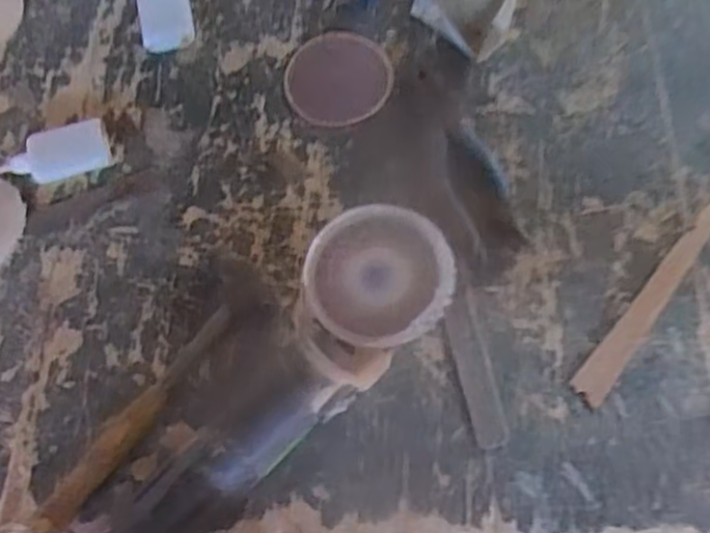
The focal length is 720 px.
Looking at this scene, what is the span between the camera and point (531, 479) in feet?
1.686

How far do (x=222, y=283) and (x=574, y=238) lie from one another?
0.284 m

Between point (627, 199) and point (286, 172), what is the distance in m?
0.282

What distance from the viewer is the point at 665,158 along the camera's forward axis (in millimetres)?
596

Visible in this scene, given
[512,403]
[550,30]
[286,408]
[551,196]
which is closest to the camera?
[286,408]

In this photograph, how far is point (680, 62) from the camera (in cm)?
63.3

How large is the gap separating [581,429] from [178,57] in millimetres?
468

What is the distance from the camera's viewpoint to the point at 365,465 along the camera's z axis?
20.66 inches

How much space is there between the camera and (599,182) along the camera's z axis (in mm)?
592

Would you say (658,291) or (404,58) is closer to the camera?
(658,291)

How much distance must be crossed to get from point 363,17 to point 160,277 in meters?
0.300

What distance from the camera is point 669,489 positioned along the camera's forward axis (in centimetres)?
50.8

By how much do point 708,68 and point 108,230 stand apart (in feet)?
1.762

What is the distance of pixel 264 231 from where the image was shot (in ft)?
1.960

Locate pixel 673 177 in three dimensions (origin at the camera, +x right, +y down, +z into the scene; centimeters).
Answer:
(26.1, -7.3, 59.0)

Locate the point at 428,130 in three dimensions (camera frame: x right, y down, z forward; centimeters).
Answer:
(6.2, -11.5, 60.9)

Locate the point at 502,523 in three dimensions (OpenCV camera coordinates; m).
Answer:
(0.103, 0.180, 0.505)

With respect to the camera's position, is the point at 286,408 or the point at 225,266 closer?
the point at 286,408

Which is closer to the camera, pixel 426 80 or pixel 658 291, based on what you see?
pixel 658 291

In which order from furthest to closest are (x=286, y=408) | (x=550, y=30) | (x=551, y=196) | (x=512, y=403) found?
(x=550, y=30) → (x=551, y=196) → (x=512, y=403) → (x=286, y=408)

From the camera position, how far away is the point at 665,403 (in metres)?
0.529

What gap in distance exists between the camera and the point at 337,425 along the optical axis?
21.08 inches

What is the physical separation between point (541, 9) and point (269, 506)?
490 millimetres
